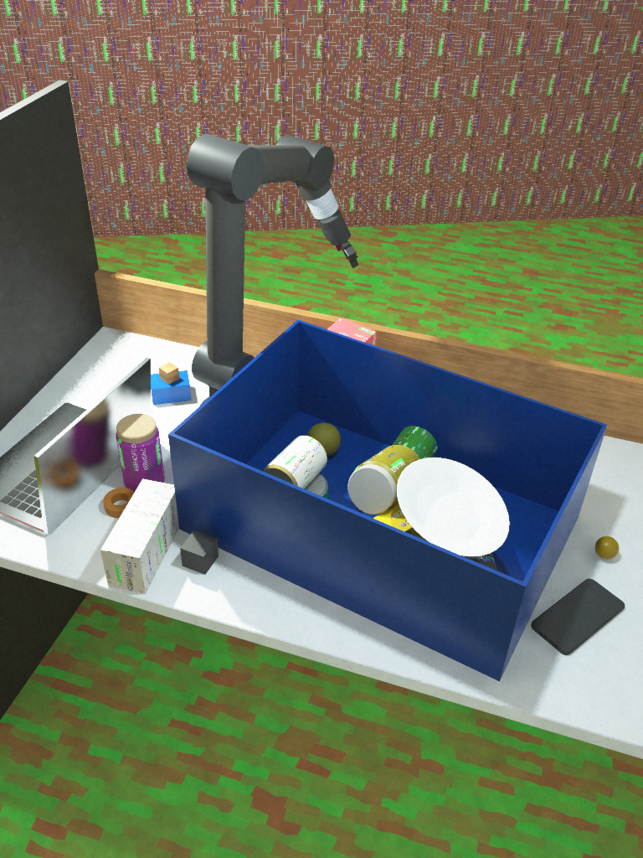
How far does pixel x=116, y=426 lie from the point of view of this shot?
1.49 m
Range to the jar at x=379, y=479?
1.32 m
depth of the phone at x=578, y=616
1.36 m
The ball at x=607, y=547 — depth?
1.44 m
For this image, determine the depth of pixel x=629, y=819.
1.79 m
